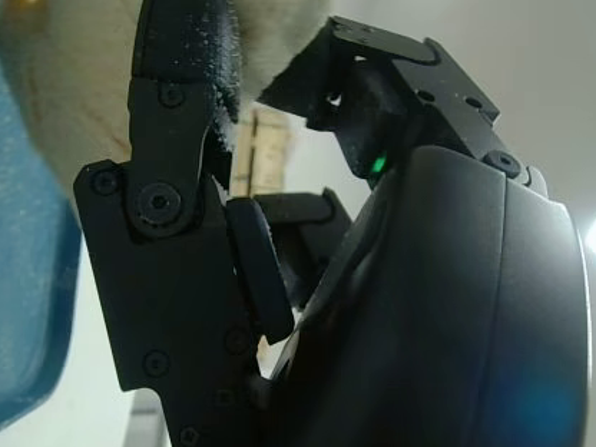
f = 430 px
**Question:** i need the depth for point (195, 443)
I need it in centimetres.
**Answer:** about 7.0 centimetres

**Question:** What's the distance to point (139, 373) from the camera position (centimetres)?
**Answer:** about 7.1 centimetres

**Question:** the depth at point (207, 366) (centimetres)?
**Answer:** about 7.2 centimetres

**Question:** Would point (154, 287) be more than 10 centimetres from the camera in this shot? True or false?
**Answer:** false

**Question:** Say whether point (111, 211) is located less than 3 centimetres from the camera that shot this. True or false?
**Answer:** false

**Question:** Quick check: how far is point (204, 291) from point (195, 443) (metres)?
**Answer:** about 0.025 metres

